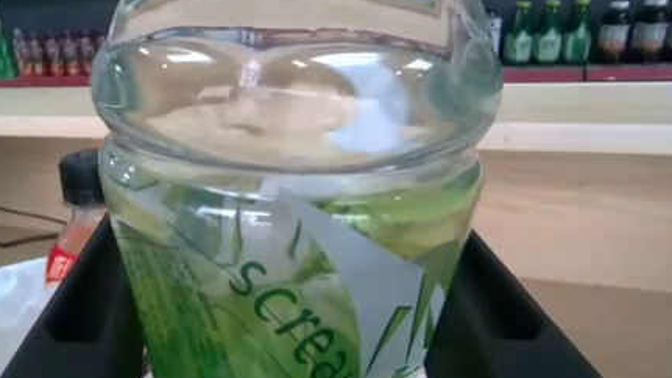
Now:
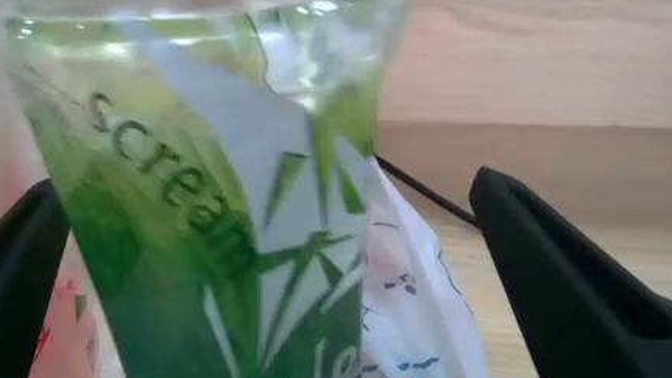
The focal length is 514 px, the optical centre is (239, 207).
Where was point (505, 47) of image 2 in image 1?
[503, 220]
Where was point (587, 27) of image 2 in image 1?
[566, 210]
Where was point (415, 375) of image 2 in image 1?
out of view
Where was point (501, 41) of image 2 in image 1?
[499, 215]
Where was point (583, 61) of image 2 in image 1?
[566, 234]
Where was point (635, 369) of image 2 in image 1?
on the gripper
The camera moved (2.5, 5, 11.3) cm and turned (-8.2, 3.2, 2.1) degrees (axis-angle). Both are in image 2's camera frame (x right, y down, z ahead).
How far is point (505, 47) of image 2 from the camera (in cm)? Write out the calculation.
Match in image 1: (503, 220)
Lens distortion: small
Corrected for the turn = (503, 220) rotated by (8.2, -3.2, -2.1) degrees = (469, 138)
Disparity in y = 138 − 47 = 91 px
Pixels from centre = 138 − 207 = -69 px
Depth = (focal length × move down − pixels from centre × move ahead) ÷ disparity = (514 × 5 − (-69) × 11.3) ÷ 91 = (2570 − (-779.7)) ÷ 91 = 3349.7 ÷ 91 = 36.8 cm
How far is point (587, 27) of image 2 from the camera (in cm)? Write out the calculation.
Match in image 1: (566, 210)
Lens distortion: small
Corrected for the turn = (566, 210) rotated by (8.2, -3.2, -2.1) degrees = (529, 126)
Disparity in y = 126 − 27 = 99 px
Pixels from centre = 126 − 207 = -81 px
Depth = (focal length × move down − pixels from centre × move ahead) ÷ disparity = (514 × 5 − (-81) × 11.3) ÷ 99 = (2570 − (-915.3)) ÷ 99 = 3485.3 ÷ 99 = 35.2 cm
